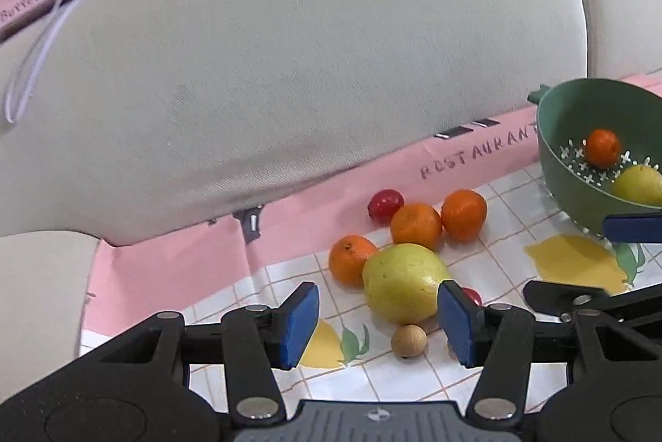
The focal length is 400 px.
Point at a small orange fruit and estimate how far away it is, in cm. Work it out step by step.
Location: (346, 258)
Endpoints: (340, 282), (360, 236)
Size in the image = √((360 - 340)² + (282 - 236)²) = 50 px
True size ≈ 4.4 cm
Depth = focal length × true size / size in the image = 400 × 4.4 / 50 = 35.2 cm
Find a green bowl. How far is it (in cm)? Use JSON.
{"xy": [650, 126], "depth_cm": 38.8}
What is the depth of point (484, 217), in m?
0.355
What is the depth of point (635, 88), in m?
0.385
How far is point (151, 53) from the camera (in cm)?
37.0
